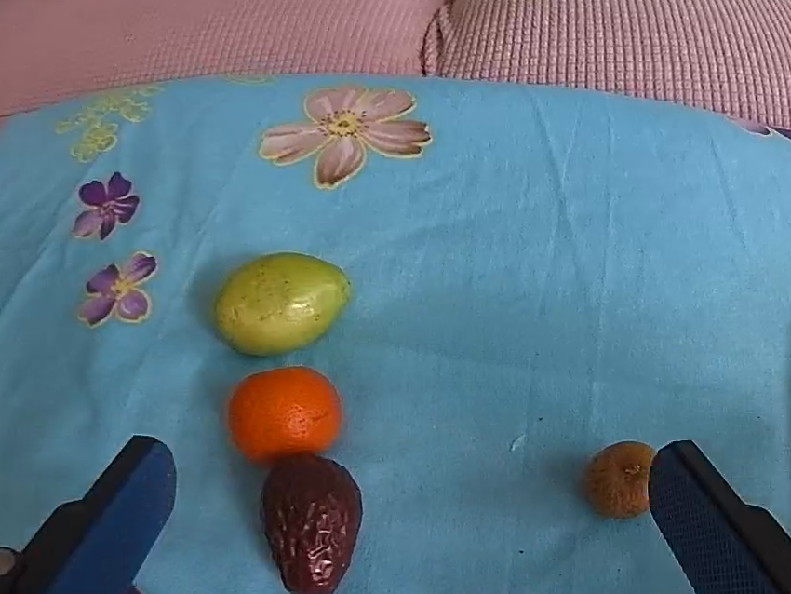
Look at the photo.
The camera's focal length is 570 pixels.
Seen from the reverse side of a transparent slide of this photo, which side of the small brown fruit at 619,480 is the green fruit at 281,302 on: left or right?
right
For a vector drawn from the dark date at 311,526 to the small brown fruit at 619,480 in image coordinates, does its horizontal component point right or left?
right
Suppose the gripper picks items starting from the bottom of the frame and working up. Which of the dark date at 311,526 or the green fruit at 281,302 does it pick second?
the green fruit
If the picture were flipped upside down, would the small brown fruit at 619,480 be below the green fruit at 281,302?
no
